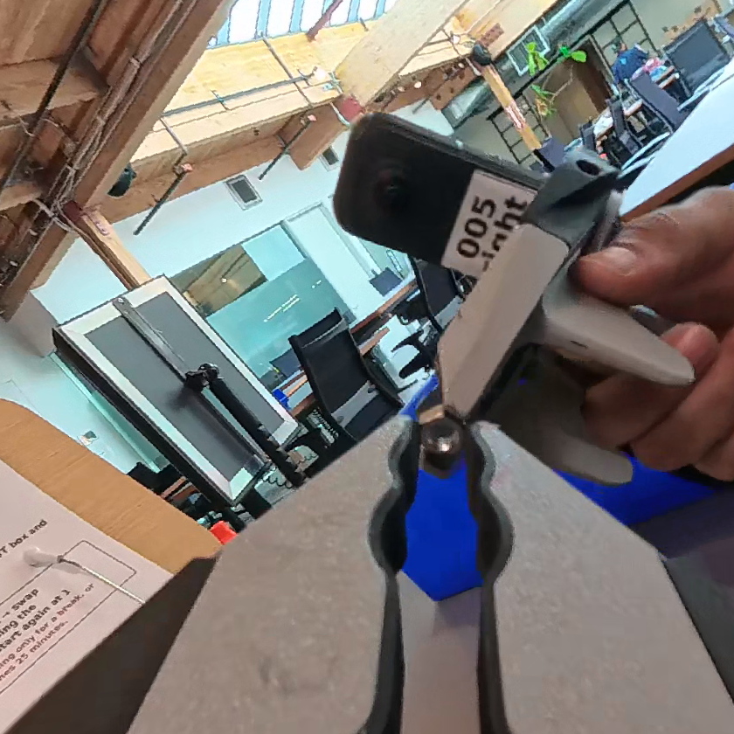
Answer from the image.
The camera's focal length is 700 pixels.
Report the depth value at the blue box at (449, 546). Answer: 42.9 cm
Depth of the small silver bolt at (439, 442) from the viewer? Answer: 14.0 cm
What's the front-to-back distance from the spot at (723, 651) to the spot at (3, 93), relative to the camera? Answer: 488.9 cm
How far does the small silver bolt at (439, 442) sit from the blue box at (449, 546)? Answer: 30.9 cm
